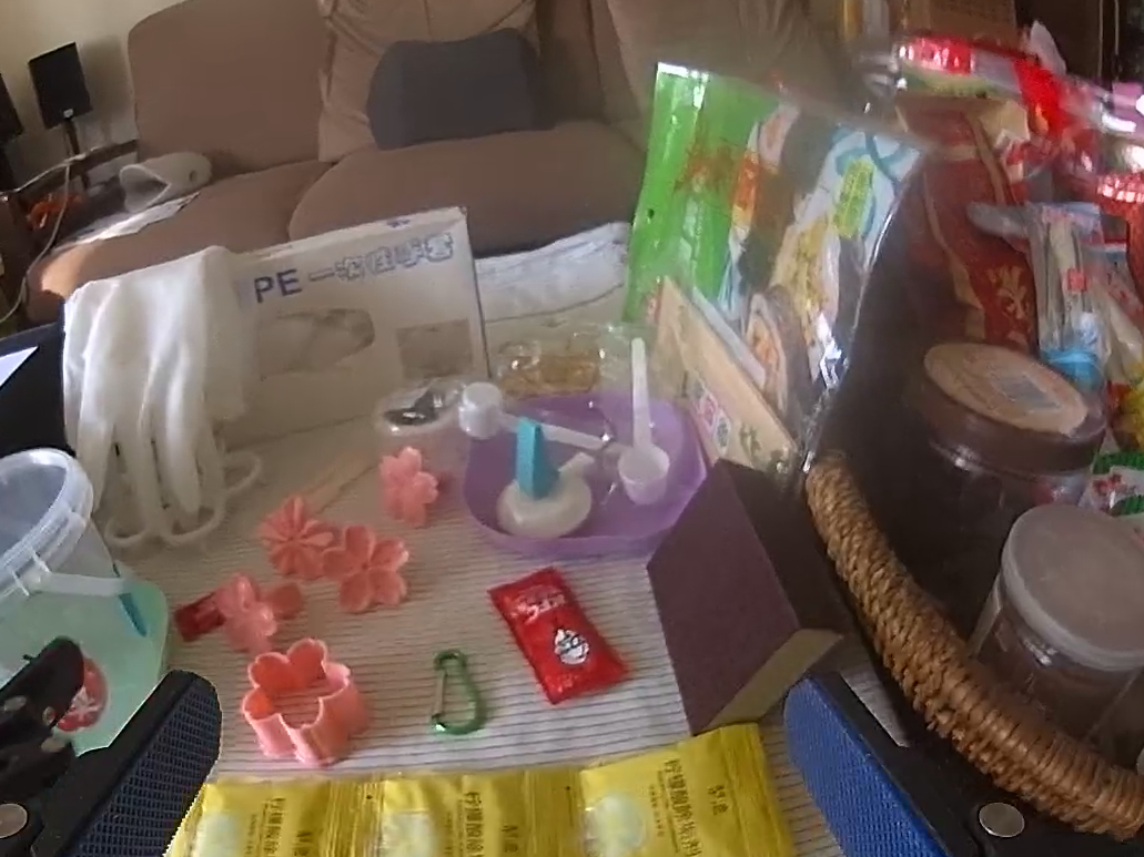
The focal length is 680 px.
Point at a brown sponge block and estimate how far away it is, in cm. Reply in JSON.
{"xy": [741, 600], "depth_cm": 24.1}
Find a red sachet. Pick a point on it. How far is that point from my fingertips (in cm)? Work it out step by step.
Where the fingertips would meet: at (509, 659), depth ≈ 12.9 cm
Red sachet: at (555, 635), depth ≈ 29.9 cm
Ahead = object depth − fingertip depth = 29.9 − 12.9 = 17.0 cm
Right of the fingertips ≈ 2.2 cm
Down from the fingertips ≈ 3.7 cm
Distance = √(ahead² + right² + down²) = √(17.0² + 2.2² + 3.7²) = 17.5 cm
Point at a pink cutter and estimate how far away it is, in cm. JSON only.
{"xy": [304, 703], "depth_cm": 26.8}
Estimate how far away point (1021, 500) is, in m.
0.211
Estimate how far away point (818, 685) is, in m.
0.103
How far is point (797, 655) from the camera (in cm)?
21.8
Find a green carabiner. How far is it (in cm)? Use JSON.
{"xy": [459, 695], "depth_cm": 28.5}
